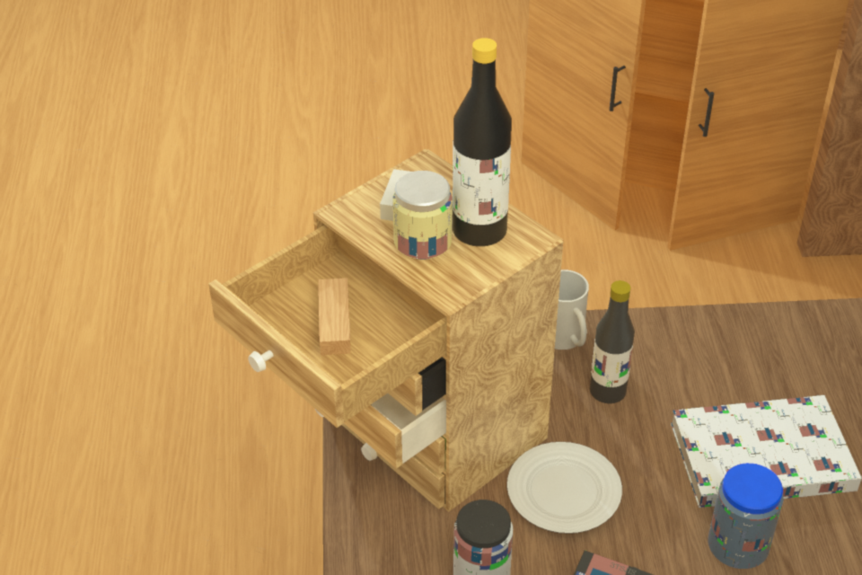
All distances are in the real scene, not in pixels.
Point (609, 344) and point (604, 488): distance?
0.22 metres.

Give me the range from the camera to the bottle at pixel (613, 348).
2.15 metres.

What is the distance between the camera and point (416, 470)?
2.07 metres.

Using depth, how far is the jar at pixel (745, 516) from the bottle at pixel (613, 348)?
0.35 metres.

